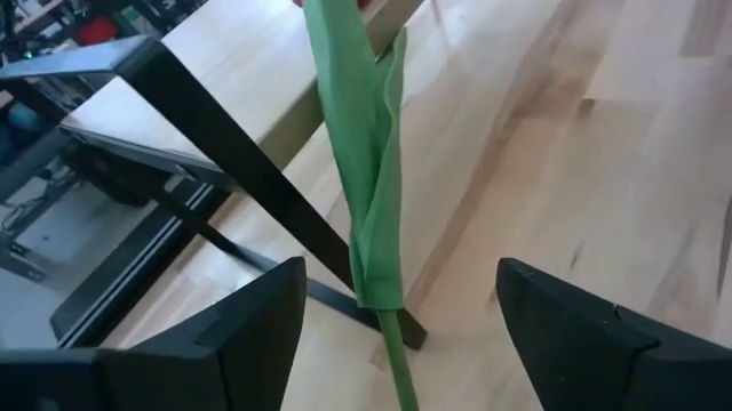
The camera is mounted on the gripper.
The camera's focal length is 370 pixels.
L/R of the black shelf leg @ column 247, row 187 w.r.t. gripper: Left
